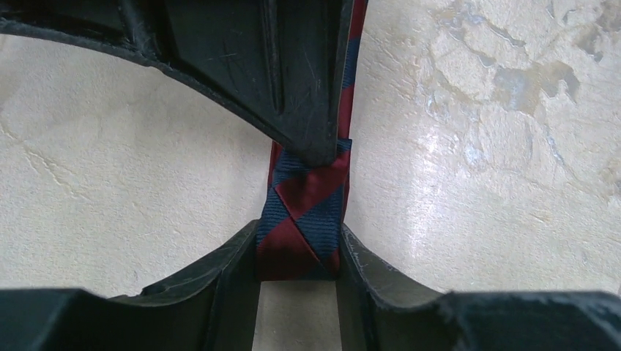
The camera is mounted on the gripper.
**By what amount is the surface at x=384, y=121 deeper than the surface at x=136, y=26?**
3 in

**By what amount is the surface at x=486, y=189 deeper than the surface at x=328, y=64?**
2 in

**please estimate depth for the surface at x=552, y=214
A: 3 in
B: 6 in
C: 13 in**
B: 6 in

